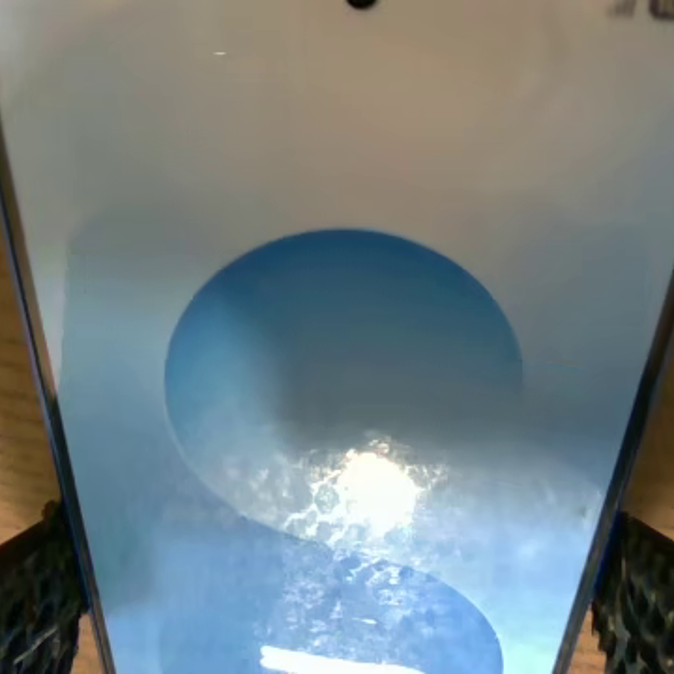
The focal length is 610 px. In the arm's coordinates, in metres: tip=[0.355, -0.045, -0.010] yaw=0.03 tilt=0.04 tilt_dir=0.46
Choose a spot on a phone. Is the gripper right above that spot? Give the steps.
Phone: pixel (356, 199)
Going straight down, the gripper lands at: (341, 552)
Gap right in the image ≈ 0.002 m
Gap up in the image ≈ 0.056 m
Image right, in the arm's axes = (cos(yaw), sin(yaw)) = (cos(0.03), sin(0.03)) = (1.000, 0.030)
Image up, in the arm's axes = (-sin(yaw), cos(yaw)) = (-0.030, 1.000)
Move = gap right × image right + gap up × image up = 0.002 × (1.000, 0.030) + 0.056 × (-0.030, 1.000) = (0.000, 0.056) m
Target = tip + move = (0.355, -0.045) + (0.000, 0.056) = (0.355, 0.011) m
Length of the move = √(0.000² + 0.056²) = 0.056 m
Lined up (within 0.02 m)? 0.056 ≥ 0.02, so no
